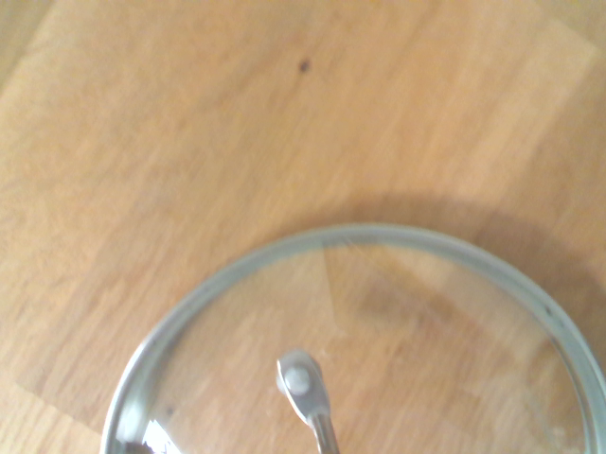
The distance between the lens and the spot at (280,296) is 19.6 cm.
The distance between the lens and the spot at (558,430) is 20.3 cm.
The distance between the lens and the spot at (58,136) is 18.8 cm.
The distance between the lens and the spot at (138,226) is 19.1 cm.
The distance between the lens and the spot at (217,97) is 18.8 cm.
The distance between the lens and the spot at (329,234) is 19.3 cm.
